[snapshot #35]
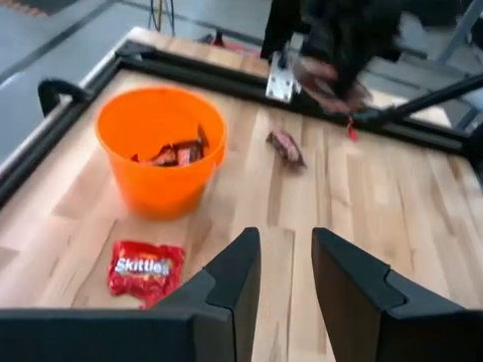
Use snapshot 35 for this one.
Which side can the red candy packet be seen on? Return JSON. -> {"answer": "left"}
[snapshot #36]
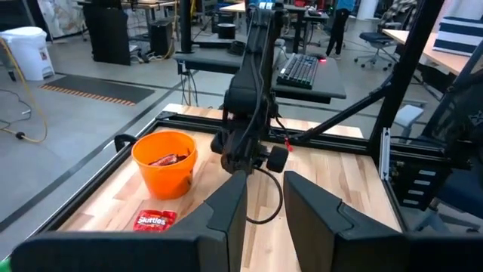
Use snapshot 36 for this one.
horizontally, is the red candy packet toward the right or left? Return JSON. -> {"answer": "left"}
